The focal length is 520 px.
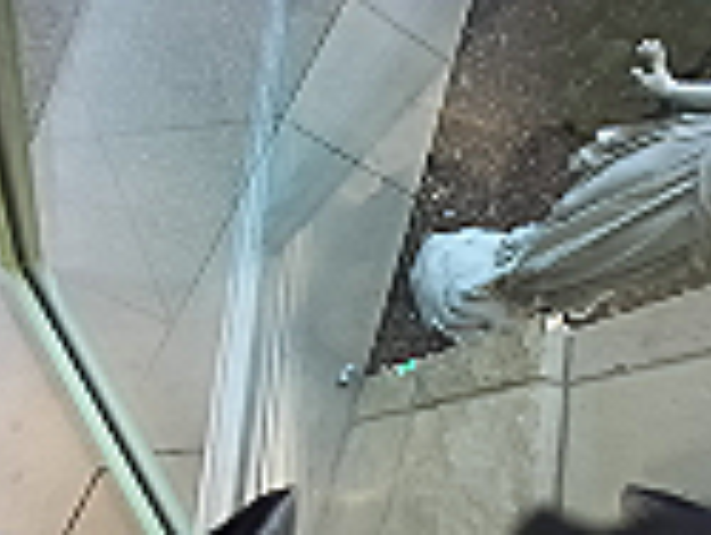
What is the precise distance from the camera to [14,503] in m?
1.130

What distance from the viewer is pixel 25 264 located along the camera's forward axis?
1225 millimetres

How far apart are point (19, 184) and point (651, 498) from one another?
1.098 metres

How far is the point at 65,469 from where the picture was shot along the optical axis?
118.4 centimetres

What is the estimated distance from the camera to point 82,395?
1228mm

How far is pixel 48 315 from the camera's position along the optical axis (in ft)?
4.149

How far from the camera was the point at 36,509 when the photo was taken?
45.11 inches

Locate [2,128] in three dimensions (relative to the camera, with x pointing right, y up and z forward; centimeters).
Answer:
(-54.3, 21.7, 83.9)

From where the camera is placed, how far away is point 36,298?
1.270 meters

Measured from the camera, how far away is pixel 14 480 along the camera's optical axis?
1.141 m

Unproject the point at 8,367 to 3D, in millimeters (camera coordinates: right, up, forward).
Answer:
(-772, -223, 1212)

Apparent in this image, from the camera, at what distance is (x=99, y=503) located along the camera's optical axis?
1214 millimetres

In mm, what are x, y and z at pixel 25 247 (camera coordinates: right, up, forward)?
(-697, 42, 1148)
